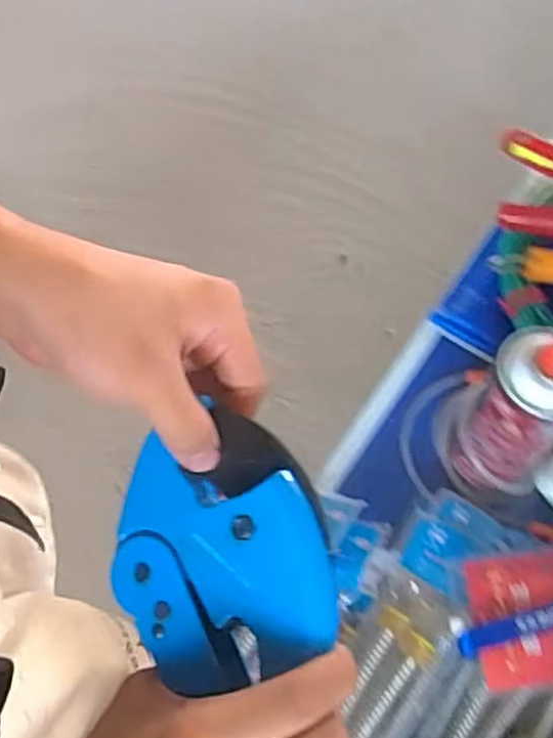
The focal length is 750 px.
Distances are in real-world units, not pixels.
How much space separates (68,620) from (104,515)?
945mm

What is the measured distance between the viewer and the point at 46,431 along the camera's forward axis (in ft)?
5.08

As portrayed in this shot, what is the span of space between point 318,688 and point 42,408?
1362 millimetres

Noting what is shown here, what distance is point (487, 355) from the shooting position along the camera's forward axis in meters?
0.65

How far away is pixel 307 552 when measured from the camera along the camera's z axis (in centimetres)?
30.6

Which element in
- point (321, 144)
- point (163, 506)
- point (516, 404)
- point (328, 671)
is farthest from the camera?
point (321, 144)

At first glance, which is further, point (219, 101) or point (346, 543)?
point (219, 101)

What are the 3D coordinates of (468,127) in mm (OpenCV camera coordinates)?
(412, -517, 1626)

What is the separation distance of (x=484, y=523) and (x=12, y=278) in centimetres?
41.8

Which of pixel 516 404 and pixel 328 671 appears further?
pixel 516 404

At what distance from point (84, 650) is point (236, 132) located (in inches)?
56.30

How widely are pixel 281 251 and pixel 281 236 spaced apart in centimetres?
3.7

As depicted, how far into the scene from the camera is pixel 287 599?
30.3 centimetres

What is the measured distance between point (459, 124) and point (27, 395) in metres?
1.09

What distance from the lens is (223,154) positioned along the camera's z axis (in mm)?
1758

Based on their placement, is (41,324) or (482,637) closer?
(41,324)

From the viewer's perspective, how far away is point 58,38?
2.07m

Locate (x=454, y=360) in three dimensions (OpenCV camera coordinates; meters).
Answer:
(0.156, -0.006, 0.660)

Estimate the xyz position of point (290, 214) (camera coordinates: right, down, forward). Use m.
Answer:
(0.030, -0.340, 1.667)

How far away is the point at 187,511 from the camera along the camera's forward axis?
323 mm

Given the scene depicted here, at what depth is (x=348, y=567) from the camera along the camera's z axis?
1.849 ft

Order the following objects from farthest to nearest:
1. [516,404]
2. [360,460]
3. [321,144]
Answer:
[321,144]
[360,460]
[516,404]

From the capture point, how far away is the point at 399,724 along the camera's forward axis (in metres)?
0.51
